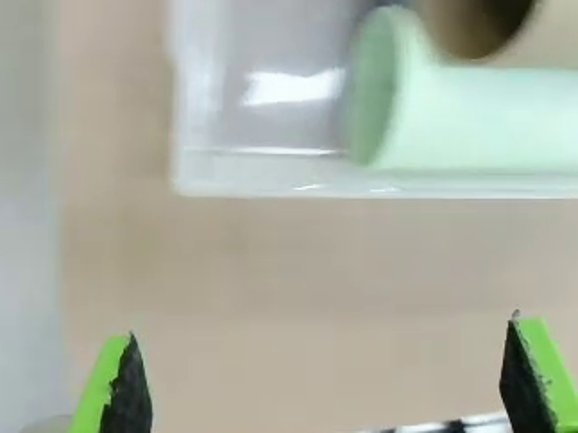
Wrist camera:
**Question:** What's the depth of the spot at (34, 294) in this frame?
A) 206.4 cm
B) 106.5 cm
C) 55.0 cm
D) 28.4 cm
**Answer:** B) 106.5 cm

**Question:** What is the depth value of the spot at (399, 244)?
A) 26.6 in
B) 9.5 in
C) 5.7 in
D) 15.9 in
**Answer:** D) 15.9 in

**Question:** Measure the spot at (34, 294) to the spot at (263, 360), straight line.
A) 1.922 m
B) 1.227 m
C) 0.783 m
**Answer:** C) 0.783 m

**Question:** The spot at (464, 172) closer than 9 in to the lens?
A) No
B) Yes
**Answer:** A) No

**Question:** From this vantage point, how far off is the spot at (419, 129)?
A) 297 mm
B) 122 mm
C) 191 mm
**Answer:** A) 297 mm

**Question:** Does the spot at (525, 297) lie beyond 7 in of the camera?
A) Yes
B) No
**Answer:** A) Yes

